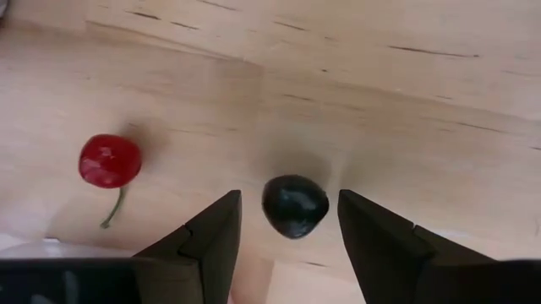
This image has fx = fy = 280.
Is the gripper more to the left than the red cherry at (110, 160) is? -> no
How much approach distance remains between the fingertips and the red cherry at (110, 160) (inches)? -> 0.3
